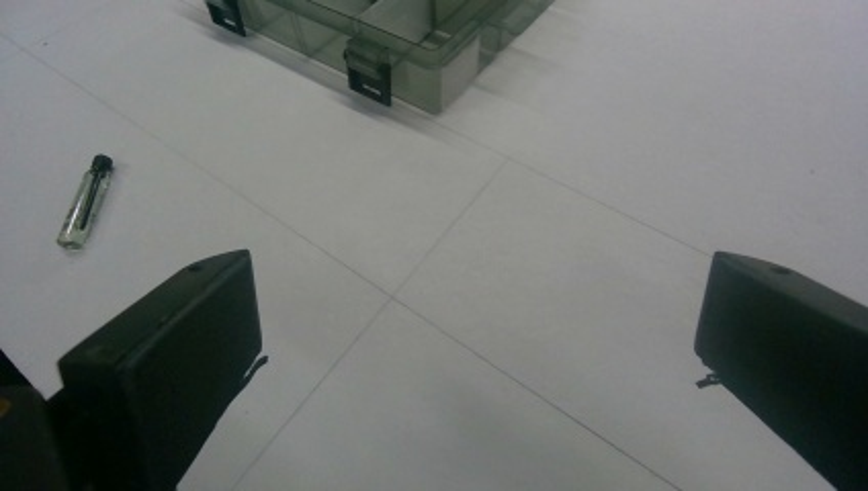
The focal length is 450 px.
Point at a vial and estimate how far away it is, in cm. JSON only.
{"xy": [84, 203], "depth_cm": 20.8}
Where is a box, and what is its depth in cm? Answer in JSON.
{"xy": [410, 48], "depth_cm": 20.6}
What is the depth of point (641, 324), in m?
0.18
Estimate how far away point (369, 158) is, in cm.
22.5
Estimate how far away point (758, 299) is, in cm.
7.7
